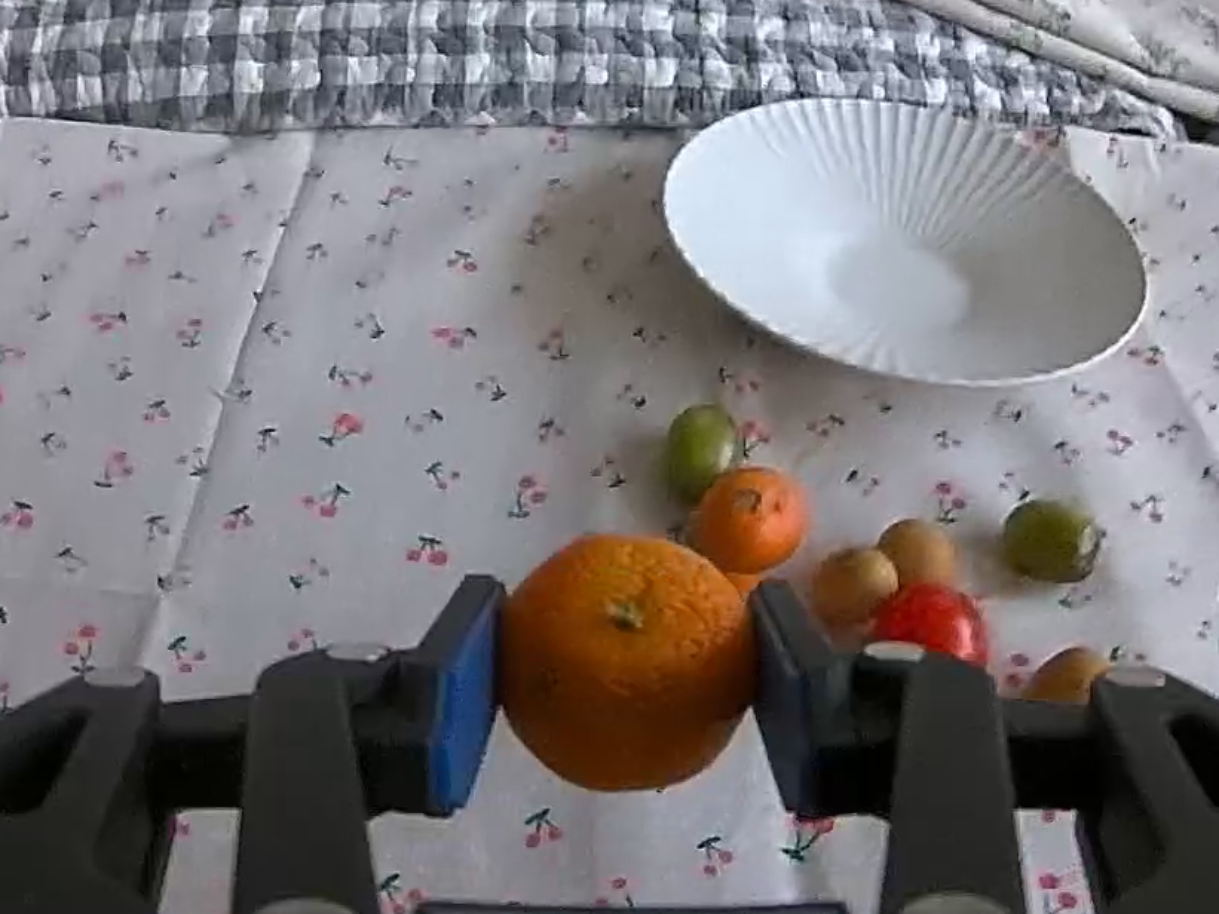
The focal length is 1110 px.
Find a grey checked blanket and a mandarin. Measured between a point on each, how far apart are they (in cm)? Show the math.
Grey checked blanket: at (422, 0), depth: about 56.2 cm
Mandarin: at (747, 518), depth: about 34.6 cm
Gap across the image: about 28.0 cm
Depth gap = 56.2 - 34.6 = 21.6 cm
Distance = sqrt(gap across the image^2 + depth gap^2) = sqrt(28.0^2 + 21.6^2) = 35.4 cm
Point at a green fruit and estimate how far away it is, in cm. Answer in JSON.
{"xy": [697, 448], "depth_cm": 37.3}
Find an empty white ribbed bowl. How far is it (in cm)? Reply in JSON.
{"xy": [793, 180], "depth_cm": 50.8}
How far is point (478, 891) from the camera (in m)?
0.270
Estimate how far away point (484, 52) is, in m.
0.556
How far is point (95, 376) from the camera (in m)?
0.409
